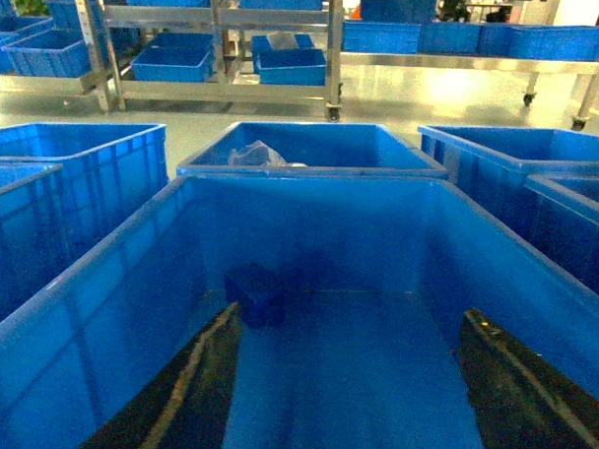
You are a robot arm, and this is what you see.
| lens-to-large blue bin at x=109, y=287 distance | 280 millimeters. |
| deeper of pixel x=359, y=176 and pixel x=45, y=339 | Pixel x=359, y=176. |
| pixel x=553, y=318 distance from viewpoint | 241 millimeters. |
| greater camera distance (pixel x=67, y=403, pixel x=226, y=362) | Pixel x=67, y=403. |
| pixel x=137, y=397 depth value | 71 millimeters. |
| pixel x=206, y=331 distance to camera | 87 millimeters. |
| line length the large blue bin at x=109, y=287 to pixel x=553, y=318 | 294 millimeters. |
